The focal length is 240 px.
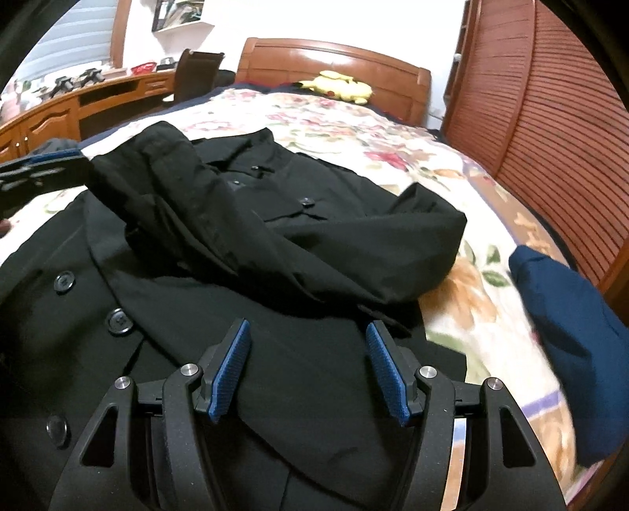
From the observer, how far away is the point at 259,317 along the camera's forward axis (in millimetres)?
140

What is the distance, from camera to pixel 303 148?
0.514 metres

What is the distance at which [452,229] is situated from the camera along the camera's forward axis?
6.46 inches

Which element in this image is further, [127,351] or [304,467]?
[127,351]

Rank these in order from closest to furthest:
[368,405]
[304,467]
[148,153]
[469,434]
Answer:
[469,434] → [304,467] → [368,405] → [148,153]

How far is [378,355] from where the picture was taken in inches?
3.77

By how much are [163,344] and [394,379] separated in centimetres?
11.7

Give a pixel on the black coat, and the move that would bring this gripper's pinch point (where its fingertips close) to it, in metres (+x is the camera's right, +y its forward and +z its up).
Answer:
[275,377], offset (-0.016, -0.022, -0.020)

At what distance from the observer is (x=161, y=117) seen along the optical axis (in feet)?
2.382

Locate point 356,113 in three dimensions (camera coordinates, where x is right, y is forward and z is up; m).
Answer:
(0.289, 1.210, 0.866)

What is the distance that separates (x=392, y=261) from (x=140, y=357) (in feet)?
0.551

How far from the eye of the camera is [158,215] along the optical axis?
143 millimetres

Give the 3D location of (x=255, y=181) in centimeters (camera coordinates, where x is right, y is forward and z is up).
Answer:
(-7.3, 32.6, 11.2)

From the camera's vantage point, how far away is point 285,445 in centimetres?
8.3

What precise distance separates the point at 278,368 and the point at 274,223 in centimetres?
17.6

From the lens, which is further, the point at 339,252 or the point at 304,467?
the point at 339,252

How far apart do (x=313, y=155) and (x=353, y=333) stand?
0.437 metres

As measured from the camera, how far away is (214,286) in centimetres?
15.3
